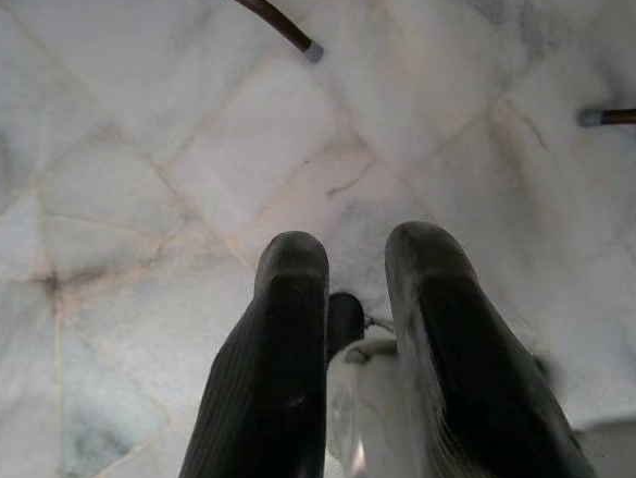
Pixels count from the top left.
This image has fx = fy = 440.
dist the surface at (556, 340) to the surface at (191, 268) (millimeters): 560
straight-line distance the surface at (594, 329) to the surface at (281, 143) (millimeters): 556
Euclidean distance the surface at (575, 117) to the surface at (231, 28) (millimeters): 546
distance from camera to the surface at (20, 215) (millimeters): 646
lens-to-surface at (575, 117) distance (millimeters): 676
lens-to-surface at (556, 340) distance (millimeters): 672
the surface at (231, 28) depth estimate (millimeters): 656
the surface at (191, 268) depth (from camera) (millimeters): 653
